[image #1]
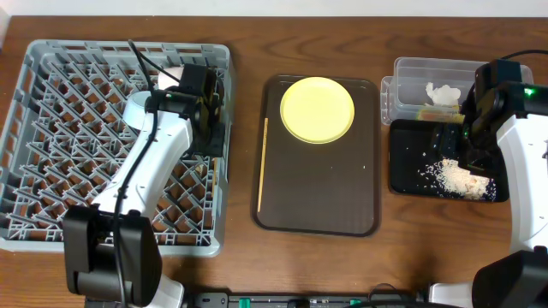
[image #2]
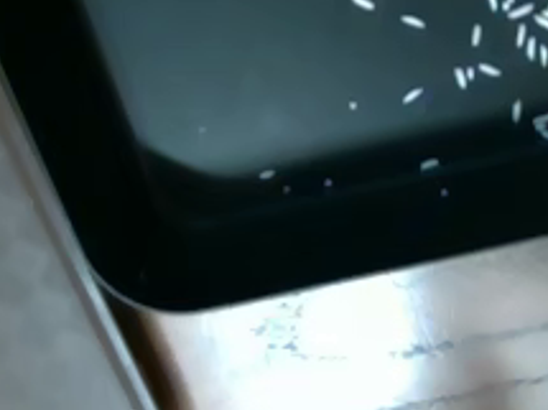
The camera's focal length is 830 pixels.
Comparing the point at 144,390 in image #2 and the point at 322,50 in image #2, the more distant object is the point at 144,390 in image #2.
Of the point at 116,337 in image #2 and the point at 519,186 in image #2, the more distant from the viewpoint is the point at 116,337 in image #2.
